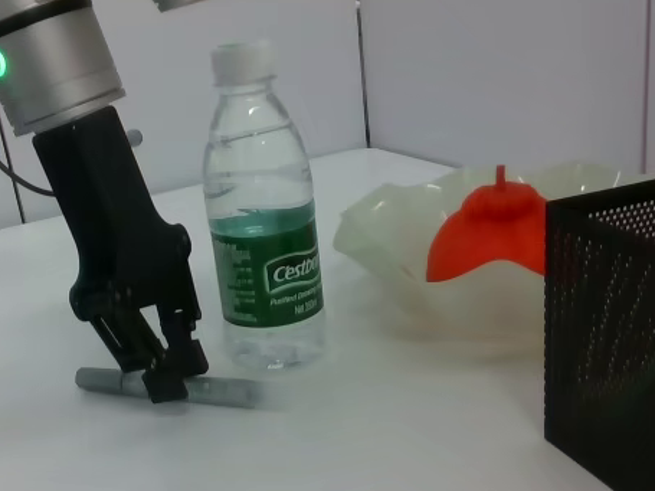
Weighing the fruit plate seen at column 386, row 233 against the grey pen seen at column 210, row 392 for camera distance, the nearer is the grey pen.
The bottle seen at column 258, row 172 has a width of 0.057m.
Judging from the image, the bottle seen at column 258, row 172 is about 0.177m long.
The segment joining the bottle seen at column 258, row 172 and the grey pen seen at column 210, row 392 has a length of 0.120m.
